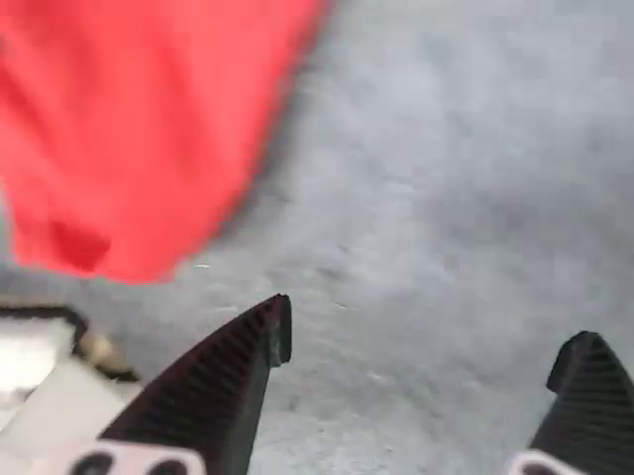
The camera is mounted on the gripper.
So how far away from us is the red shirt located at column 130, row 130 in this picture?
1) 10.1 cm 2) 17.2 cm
2
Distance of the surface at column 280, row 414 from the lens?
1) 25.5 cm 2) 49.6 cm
1
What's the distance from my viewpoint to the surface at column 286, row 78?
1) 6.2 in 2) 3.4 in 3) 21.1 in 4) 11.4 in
1
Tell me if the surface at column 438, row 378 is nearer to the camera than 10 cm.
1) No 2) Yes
1
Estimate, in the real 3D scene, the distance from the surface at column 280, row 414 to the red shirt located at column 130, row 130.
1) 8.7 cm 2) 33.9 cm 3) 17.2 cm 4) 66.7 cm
3
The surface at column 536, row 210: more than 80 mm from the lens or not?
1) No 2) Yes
2
